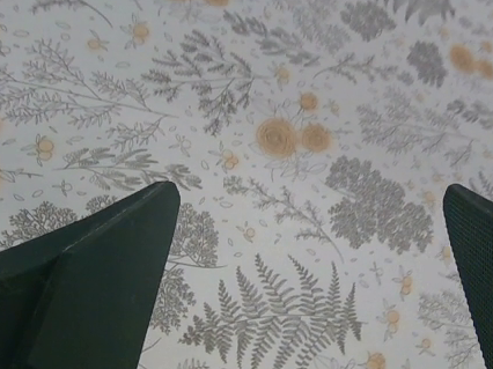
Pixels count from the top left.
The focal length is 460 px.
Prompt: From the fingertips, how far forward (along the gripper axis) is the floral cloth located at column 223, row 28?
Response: Around 29 cm forward.

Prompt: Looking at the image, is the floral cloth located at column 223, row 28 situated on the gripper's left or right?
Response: Left, I think.

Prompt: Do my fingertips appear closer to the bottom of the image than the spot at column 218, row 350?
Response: No.

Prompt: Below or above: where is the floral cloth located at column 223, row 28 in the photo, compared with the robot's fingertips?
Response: In the photo, the floral cloth located at column 223, row 28 is above the robot's fingertips.

